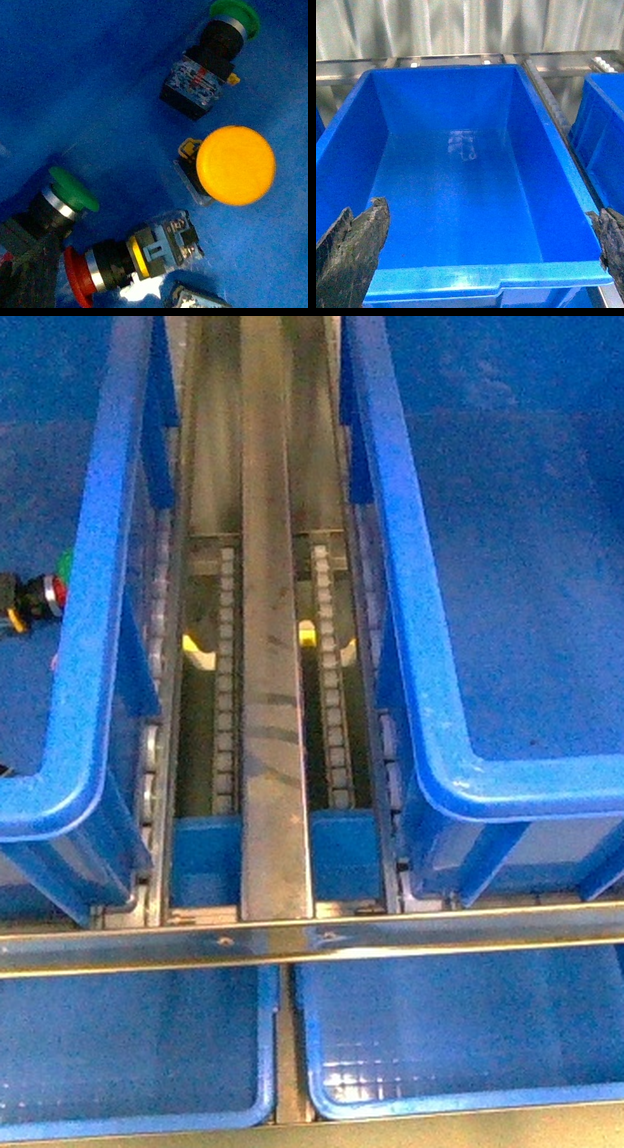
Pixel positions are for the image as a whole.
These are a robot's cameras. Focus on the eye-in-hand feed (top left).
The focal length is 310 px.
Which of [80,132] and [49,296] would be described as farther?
[80,132]

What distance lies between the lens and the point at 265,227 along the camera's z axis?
21.9 centimetres

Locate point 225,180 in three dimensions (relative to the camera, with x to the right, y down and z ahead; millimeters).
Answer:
(33, 12, 142)

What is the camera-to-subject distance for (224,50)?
20.4 centimetres

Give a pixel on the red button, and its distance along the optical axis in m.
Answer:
(107, 267), 0.170 m

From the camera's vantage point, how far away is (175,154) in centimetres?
21.9

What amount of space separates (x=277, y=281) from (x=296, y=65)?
0.162m

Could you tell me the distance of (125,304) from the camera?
0.624ft

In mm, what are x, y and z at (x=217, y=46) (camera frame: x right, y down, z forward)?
(41, -68, 204)

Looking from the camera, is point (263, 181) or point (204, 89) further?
point (204, 89)

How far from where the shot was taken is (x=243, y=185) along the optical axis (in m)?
0.142

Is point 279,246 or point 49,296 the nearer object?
point 49,296

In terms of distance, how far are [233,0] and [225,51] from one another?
0.033 meters

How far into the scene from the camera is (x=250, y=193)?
14.2 cm

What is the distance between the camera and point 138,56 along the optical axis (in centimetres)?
22.0

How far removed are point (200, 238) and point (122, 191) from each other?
62 millimetres

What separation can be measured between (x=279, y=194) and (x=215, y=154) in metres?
0.107

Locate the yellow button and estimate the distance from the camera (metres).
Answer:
(235, 164), 0.143 metres

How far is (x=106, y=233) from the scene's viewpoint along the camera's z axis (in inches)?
7.75
